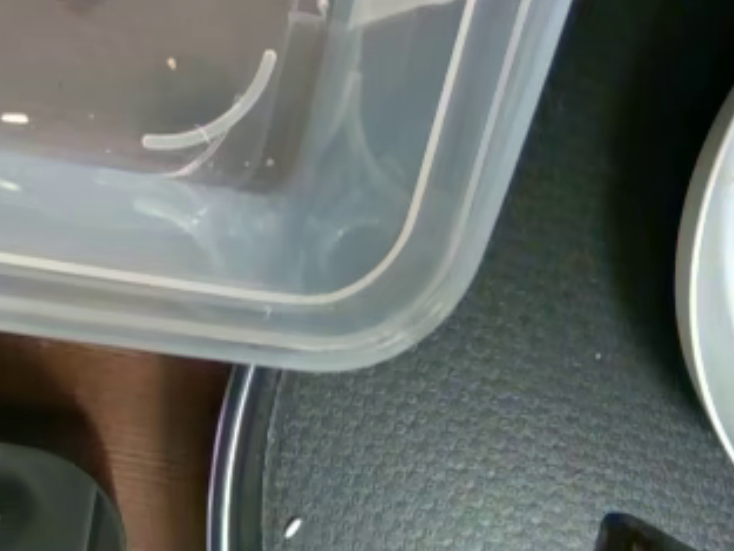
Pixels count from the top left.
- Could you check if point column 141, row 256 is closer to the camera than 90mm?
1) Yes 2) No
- 2
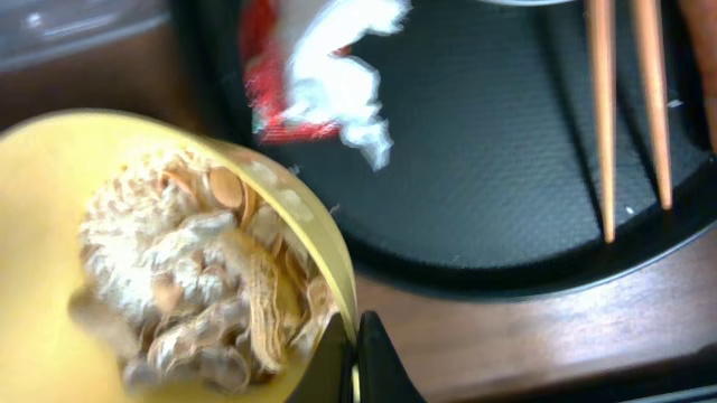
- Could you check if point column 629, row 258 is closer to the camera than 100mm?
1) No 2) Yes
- 1
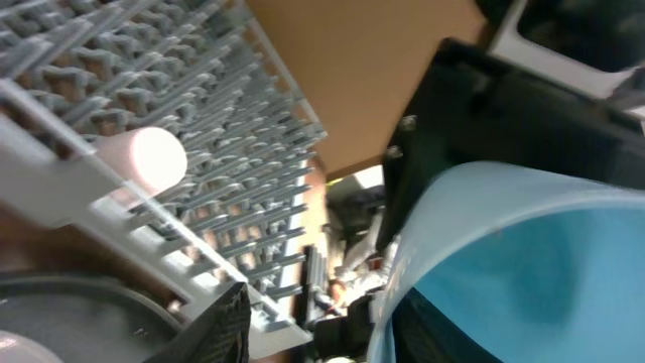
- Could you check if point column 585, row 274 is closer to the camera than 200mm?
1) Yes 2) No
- 1
